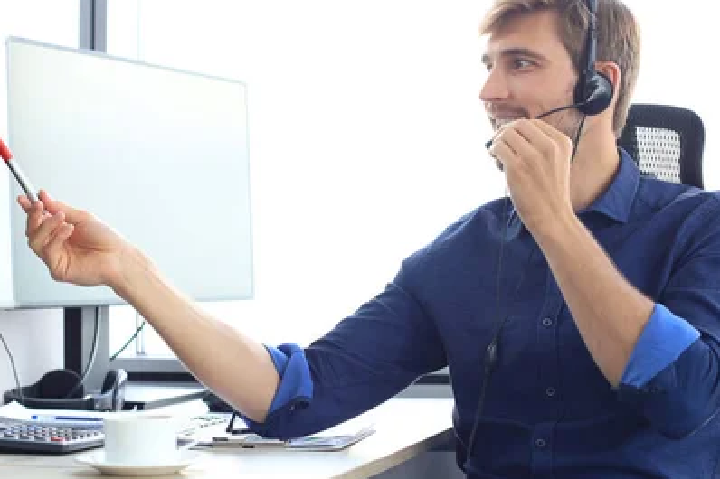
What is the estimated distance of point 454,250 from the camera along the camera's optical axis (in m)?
1.56

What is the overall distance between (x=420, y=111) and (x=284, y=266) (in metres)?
0.47

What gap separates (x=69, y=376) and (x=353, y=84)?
0.99m

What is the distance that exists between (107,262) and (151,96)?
0.70 m

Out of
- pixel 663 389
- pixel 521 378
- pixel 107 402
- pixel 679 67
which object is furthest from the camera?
pixel 679 67

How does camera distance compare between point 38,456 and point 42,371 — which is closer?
point 38,456

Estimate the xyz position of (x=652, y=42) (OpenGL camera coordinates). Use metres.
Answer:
(0.62, 0.42, -2.32)

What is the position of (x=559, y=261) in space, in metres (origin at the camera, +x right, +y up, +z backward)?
(0.23, -0.02, -1.25)

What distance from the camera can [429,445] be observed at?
156 cm

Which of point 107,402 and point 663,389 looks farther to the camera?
point 107,402

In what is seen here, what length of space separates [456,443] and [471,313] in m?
0.19

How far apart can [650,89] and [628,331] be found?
1.22m

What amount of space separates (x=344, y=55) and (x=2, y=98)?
93 centimetres

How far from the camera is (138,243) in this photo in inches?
75.9

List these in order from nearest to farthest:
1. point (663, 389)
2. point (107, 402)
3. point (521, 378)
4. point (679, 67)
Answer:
point (663, 389), point (521, 378), point (107, 402), point (679, 67)

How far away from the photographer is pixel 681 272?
1.36 meters

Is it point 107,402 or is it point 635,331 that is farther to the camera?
point 107,402

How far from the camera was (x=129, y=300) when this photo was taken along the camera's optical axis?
54.1 inches

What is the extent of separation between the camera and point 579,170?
59.5 inches

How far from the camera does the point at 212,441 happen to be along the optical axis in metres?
1.46

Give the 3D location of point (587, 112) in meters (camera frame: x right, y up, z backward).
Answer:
(0.30, 0.17, -1.46)

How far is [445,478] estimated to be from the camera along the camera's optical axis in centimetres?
226

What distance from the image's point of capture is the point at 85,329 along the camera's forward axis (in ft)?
7.27
